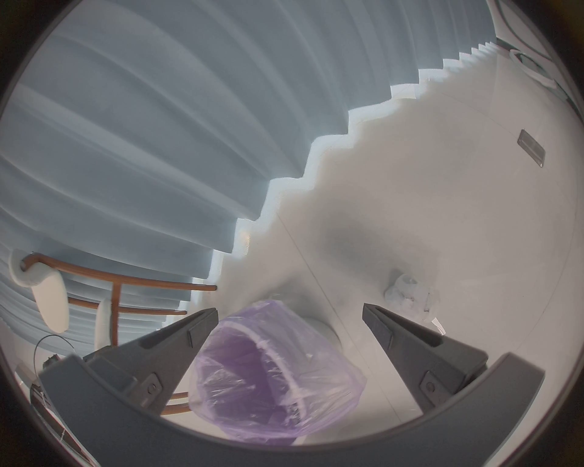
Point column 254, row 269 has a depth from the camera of 532 millimetres.
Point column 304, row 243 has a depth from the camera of 453 millimetres.
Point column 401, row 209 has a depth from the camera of 330 millimetres.
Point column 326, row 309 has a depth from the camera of 363 millimetres.
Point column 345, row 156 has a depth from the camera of 460 millimetres.
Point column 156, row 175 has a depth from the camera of 330 millimetres.
